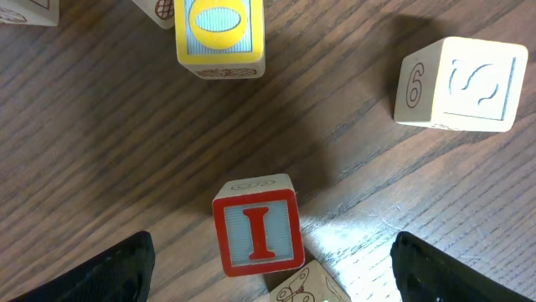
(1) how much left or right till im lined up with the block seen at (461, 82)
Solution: Right by 6.7 centimeters
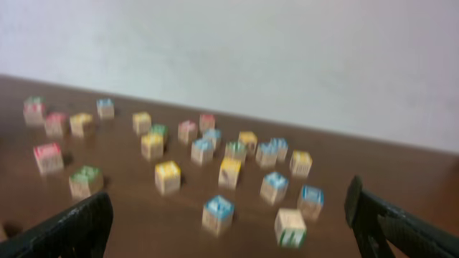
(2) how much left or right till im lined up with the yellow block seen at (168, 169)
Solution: Left by 9.1 centimeters
